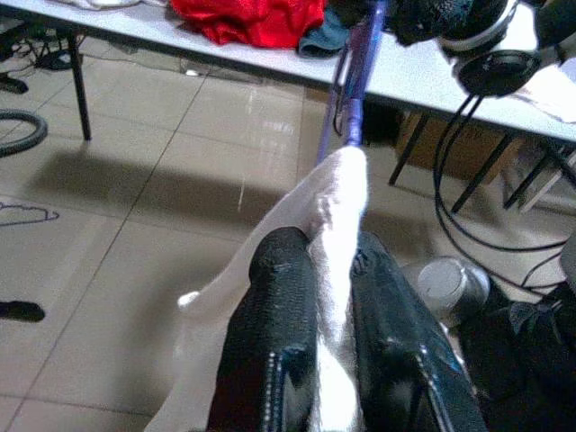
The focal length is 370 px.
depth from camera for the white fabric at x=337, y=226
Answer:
7.8 cm
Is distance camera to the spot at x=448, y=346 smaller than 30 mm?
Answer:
nope
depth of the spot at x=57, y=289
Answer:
95.0 cm
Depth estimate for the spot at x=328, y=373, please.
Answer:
6.4 cm
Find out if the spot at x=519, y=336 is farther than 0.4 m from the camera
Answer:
nope
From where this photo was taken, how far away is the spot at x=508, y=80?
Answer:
30.9 cm
